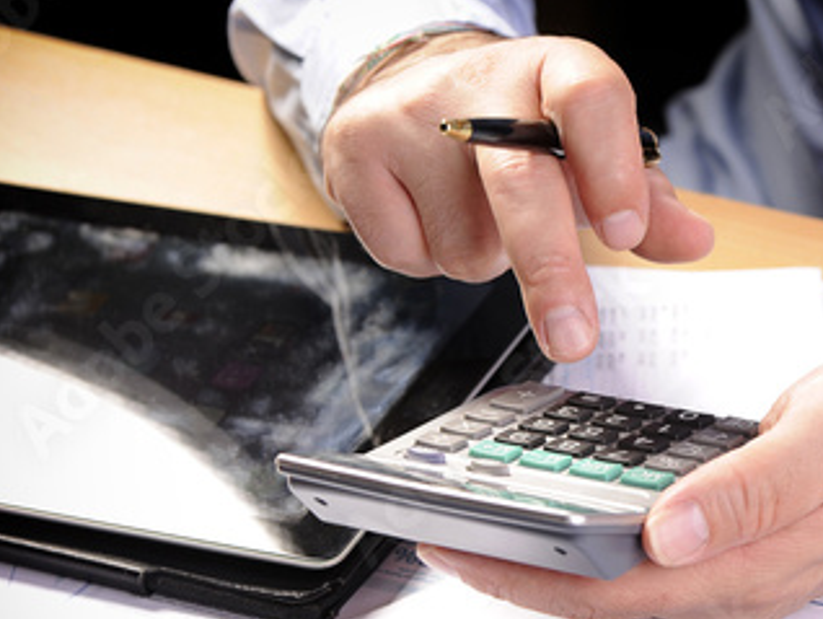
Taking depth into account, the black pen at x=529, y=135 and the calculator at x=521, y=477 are 11.0cm apart.
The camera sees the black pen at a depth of 58.1cm.
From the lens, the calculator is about 53.6cm away.
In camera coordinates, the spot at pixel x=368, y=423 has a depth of 59.6cm.
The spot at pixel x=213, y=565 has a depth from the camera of 56.4cm.
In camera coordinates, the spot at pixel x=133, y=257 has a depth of 68.3cm.
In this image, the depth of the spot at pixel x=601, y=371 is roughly 65.3cm.
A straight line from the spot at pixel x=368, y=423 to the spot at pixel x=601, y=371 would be 9.5cm long.
